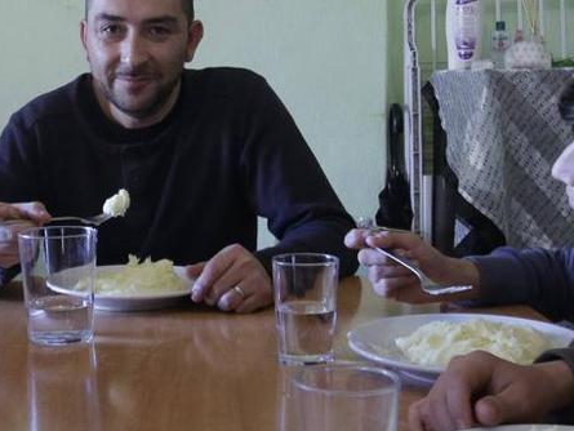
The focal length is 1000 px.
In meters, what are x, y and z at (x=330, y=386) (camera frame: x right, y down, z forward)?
(0.03, 0.13, 0.77)

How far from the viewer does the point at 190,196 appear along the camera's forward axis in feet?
7.29

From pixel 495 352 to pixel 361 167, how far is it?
2516 mm

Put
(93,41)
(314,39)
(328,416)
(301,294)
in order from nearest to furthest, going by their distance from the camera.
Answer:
(328,416)
(301,294)
(93,41)
(314,39)

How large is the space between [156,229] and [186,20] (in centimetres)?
49

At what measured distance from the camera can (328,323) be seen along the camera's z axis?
131cm

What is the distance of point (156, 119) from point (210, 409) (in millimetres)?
1285

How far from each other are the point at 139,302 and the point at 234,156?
0.74 meters

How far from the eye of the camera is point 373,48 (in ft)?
12.0

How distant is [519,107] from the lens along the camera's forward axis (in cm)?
309

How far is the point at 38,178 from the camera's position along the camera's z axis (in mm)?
2185

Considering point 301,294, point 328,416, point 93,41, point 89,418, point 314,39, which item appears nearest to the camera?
point 328,416

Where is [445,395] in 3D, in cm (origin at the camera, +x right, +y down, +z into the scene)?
(15, 17, 100)

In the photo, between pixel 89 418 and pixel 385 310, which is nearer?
pixel 89 418

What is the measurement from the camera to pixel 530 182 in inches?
122

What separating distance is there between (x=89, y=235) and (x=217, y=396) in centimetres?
35

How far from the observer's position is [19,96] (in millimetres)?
3612

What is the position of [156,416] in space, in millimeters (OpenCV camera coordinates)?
(-138, 211, 1048)

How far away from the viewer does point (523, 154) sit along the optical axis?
10.1ft

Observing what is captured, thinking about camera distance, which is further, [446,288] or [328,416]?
[446,288]

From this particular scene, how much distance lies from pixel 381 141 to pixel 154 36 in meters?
1.64

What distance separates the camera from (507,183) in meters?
3.07
